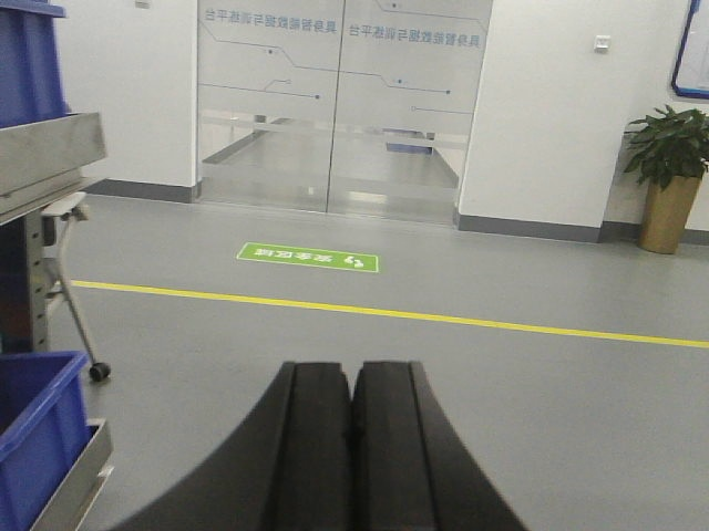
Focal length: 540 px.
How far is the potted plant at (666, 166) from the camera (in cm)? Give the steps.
Actual size ≈ 93.9 cm
Edge pixels: (659, 252), (672, 108)
Size in pixels = √((672 - 659)² + (252 - 108)²) = 145 px
Depth = focal length · actual size / size in pixels = 540 · 93.9 / 145 = 349.7 cm
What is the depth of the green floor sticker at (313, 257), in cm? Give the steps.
Actual size ≈ 76.0 cm
Edge pixels: (240, 250), (379, 264)
Size in pixels = √((379 - 240)² + (264 - 250)²) = 140 px
Depth = focal length · actual size / size in pixels = 540 · 76.0 / 140 = 293.1 cm
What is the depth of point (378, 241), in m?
3.320
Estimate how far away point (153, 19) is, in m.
3.429
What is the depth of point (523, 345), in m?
2.190
